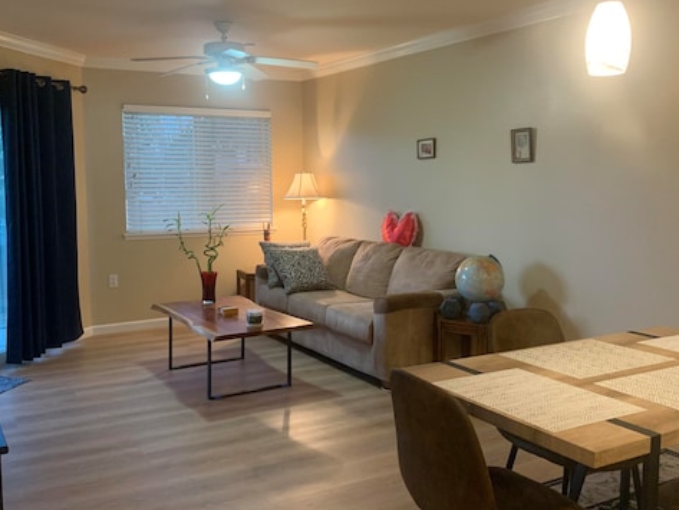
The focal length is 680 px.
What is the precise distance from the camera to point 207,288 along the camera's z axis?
4.97 meters

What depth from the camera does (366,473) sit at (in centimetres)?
327

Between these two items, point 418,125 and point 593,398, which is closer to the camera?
point 593,398

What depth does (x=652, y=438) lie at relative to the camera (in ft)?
5.81

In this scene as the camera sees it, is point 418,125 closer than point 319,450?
No

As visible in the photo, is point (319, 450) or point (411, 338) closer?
point (319, 450)

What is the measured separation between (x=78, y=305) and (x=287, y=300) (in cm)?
178

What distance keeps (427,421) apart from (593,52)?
1.27 m

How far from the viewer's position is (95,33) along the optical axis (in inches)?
190

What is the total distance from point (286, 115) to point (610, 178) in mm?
3716

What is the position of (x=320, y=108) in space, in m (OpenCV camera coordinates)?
(-0.19, -1.45, 6.67)

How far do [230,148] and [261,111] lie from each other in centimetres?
50

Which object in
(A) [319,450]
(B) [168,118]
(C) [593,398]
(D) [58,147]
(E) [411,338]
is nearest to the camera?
(C) [593,398]

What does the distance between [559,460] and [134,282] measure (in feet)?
15.5

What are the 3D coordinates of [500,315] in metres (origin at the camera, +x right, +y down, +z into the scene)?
(0.66, 0.25, 2.80)

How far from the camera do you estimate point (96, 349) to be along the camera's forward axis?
5.52 metres

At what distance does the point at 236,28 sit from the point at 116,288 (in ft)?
8.90

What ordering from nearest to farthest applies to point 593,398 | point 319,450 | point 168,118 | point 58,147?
1. point 593,398
2. point 319,450
3. point 58,147
4. point 168,118

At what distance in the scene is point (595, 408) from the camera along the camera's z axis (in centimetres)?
197

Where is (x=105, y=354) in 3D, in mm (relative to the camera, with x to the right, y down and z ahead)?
(-1880, 795, 5382)

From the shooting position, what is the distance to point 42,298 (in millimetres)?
5192

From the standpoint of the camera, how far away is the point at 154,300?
634cm

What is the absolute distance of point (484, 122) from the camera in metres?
4.80
